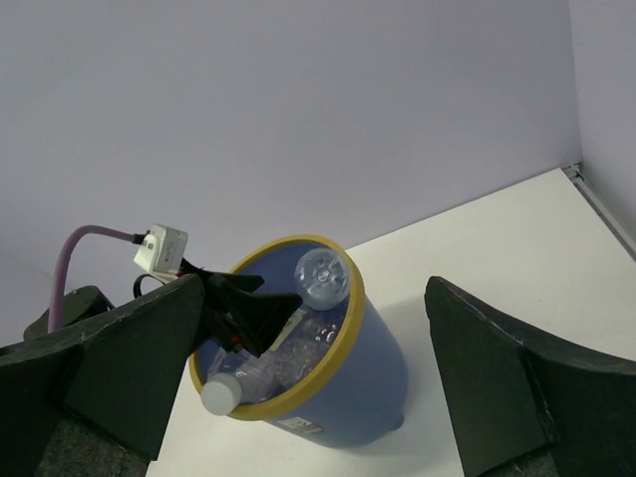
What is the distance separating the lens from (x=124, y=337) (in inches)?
3.81

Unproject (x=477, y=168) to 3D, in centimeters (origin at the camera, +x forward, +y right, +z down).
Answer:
(72.9, 30.2, -13.2)

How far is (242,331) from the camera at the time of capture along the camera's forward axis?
1.267 feet

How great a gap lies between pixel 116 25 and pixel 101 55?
56mm

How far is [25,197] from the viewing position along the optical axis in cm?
78.1

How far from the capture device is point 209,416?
77.9 centimetres

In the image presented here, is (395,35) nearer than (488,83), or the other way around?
(395,35)

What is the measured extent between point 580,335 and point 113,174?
827 mm

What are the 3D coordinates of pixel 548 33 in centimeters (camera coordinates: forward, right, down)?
(55.4, 33.7, -30.0)

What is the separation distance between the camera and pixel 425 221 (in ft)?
2.691

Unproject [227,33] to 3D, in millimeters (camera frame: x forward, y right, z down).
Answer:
(560, -130, -296)

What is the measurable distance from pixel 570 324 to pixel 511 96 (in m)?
0.368

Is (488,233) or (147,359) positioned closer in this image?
(147,359)

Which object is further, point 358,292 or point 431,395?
point 431,395

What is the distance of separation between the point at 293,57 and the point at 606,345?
60.3cm

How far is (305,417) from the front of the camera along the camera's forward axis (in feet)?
1.429

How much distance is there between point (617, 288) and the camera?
55.5 centimetres

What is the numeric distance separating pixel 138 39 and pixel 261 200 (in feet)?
1.117

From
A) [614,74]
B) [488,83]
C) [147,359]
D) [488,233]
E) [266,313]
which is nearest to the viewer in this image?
[147,359]

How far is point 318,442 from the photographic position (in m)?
0.535

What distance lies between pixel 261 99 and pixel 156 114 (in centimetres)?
18.0

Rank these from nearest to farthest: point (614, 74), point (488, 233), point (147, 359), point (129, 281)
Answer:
point (147, 359) → point (614, 74) → point (488, 233) → point (129, 281)

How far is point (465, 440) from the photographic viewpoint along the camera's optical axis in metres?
0.107
